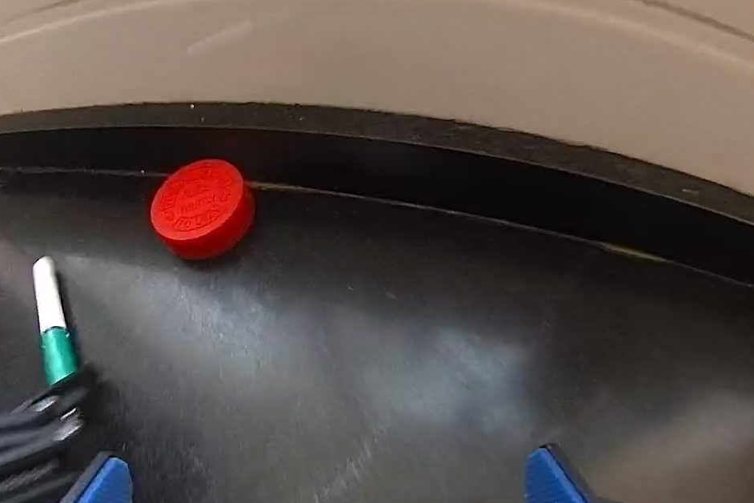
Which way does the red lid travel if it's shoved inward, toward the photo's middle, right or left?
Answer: right
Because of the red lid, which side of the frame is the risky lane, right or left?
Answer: left
